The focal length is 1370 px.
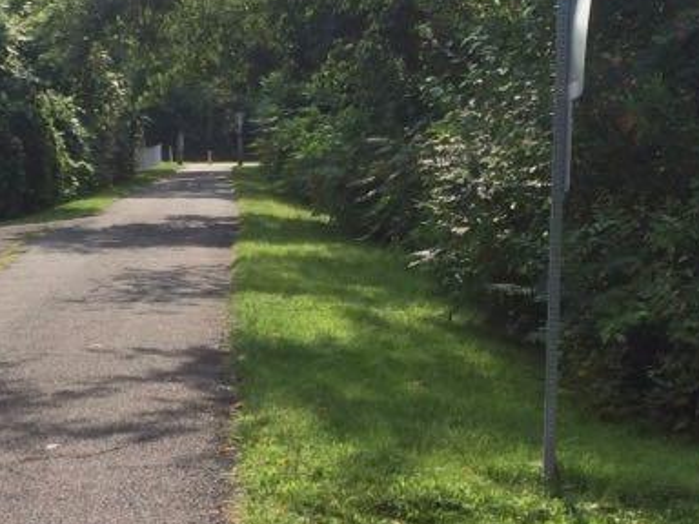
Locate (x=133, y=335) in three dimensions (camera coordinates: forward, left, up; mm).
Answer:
(11180, 1785, -609)

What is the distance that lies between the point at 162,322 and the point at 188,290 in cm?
257

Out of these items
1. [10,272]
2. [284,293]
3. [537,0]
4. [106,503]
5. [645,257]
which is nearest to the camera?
[106,503]

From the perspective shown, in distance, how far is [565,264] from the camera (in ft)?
30.0

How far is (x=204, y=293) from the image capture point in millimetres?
14230

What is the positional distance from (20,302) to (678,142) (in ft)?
22.6

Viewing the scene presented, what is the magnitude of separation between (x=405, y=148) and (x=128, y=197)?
19743 millimetres

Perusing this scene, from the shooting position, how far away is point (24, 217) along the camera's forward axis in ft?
92.3

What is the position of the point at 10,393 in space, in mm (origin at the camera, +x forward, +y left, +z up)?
(8605, 2183, -848)

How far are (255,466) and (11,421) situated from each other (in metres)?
1.88

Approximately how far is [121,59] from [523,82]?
23015 mm

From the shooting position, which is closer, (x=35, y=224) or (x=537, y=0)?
(x=537, y=0)

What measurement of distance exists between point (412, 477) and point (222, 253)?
43.2ft

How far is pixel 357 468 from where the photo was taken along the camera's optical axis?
660 cm

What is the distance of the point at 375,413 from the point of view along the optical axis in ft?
26.2

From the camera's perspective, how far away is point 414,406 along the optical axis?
8.29 metres

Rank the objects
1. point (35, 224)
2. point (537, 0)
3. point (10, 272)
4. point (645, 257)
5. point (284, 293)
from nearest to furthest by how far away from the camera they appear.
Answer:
point (645, 257) < point (537, 0) < point (284, 293) < point (10, 272) < point (35, 224)

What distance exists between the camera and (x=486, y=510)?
6.03 meters

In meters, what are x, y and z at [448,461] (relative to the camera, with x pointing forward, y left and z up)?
(6.85, -0.49, -0.99)

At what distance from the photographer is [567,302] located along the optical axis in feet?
30.0

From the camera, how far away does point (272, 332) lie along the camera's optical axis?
11012 millimetres

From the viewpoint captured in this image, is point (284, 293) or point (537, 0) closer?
point (537, 0)
